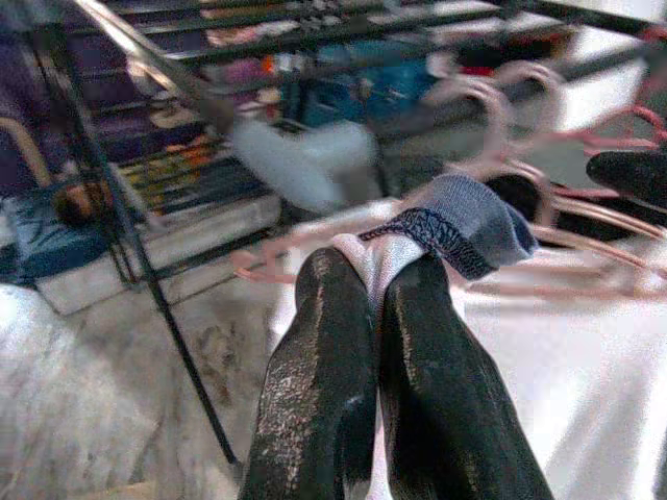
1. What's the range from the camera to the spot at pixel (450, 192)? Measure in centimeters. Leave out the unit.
9.1
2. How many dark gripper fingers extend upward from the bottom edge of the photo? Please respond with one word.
Two
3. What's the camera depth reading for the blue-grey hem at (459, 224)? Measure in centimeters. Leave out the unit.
8.5
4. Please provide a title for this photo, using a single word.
Laundry
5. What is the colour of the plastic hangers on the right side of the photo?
The plastic hangers are pink.
